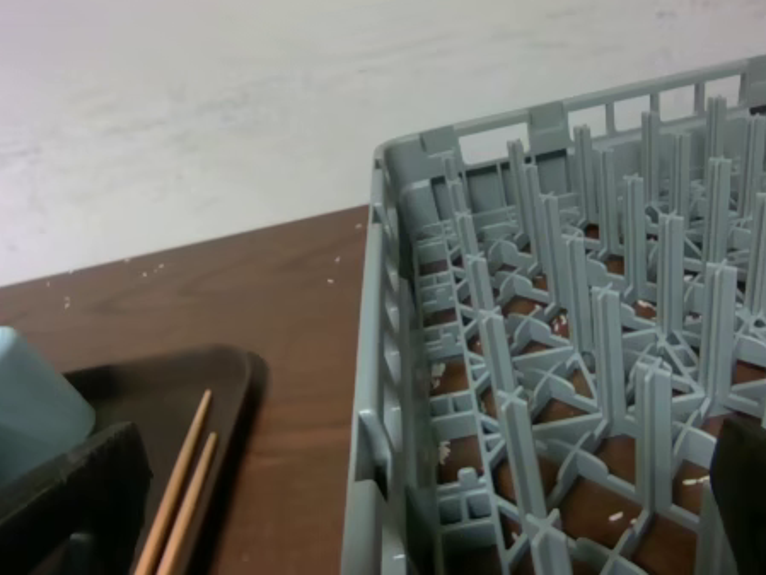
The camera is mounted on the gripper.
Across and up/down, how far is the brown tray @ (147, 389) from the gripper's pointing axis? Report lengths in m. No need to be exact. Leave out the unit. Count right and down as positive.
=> [-0.21, 0.18]
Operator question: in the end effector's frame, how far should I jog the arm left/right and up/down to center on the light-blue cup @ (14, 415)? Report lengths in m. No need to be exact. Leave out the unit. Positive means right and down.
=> [-0.26, 0.15]
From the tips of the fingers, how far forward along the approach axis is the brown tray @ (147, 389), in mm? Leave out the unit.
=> 257
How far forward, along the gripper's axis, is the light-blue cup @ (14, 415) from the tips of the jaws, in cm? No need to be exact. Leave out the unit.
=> 19
